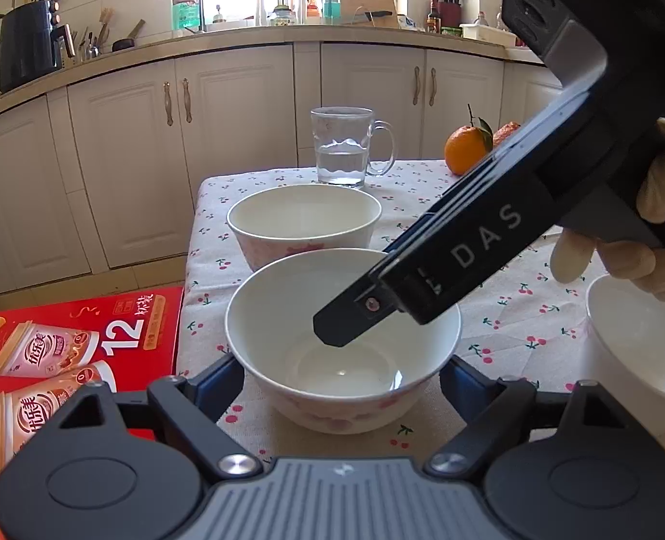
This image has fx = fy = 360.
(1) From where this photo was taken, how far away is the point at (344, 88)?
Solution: 1.106m
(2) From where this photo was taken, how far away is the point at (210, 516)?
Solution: 0.043m
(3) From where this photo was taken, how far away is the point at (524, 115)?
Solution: 1.174m
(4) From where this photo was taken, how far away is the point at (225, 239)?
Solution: 0.342m
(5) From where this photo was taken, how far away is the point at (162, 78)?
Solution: 0.916m
